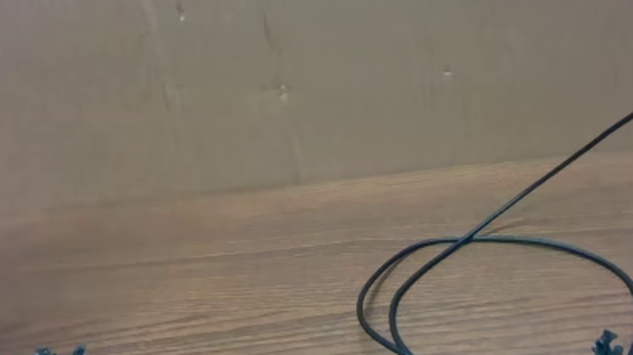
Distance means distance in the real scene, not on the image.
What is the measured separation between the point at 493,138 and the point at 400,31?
0.540 ft

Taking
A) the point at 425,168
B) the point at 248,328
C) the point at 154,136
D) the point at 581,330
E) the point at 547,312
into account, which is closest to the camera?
the point at 581,330

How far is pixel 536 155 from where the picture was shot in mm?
599

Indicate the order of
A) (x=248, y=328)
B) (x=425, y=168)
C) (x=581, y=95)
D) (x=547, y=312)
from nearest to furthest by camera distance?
1. (x=547, y=312)
2. (x=248, y=328)
3. (x=581, y=95)
4. (x=425, y=168)

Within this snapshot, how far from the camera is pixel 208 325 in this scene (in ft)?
1.413

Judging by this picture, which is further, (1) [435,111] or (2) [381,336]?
(1) [435,111]

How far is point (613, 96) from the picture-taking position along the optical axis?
0.559m

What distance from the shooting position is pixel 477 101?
0.589m

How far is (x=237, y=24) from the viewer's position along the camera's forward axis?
60.7cm

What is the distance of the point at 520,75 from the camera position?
1.868ft

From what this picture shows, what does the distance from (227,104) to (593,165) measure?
1.407ft

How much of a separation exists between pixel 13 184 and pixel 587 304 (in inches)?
29.23

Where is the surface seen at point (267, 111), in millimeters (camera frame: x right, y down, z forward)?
(-59, -80, 640)

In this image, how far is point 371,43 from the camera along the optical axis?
23.08 inches

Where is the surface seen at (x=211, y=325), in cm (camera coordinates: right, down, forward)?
(-8.6, 12.3, 43.0)

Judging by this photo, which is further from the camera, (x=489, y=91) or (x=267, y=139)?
(x=267, y=139)

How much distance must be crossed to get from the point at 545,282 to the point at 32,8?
646 mm

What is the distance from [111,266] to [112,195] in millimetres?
191

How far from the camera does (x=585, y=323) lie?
34.7 cm

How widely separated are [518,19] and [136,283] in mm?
480

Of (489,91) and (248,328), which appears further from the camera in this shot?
(489,91)

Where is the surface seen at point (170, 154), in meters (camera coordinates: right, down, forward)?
(-0.191, -0.030, 0.688)

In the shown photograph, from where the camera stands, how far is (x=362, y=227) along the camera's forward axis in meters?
0.531
